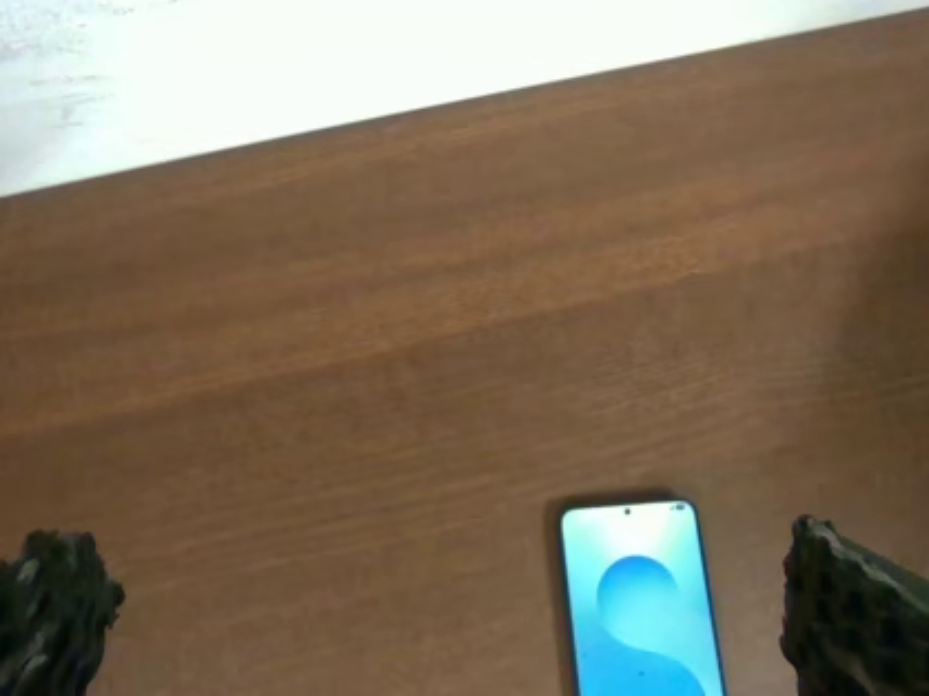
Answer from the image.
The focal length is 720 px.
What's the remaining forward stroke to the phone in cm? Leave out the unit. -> 21.4
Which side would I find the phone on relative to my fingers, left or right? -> right
